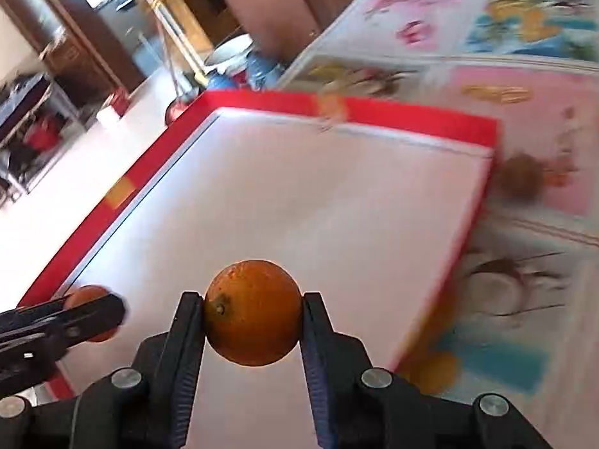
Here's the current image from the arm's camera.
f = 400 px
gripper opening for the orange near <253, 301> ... 0.027m.
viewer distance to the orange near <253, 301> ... 0.103m.
